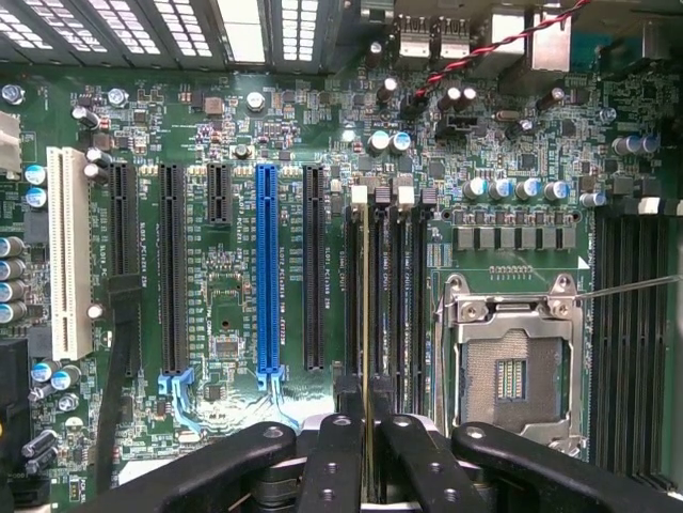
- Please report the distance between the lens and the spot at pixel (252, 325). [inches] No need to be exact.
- Estimated at 8 in.
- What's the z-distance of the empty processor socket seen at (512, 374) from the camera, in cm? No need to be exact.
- It's 21 cm away.
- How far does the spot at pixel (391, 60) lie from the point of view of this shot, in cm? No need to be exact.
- It's about 19 cm away.
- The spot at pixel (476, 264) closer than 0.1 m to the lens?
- No.
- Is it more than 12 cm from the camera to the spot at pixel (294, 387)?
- Yes.
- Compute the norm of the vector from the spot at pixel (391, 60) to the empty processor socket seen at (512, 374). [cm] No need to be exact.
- Close to 16 cm.
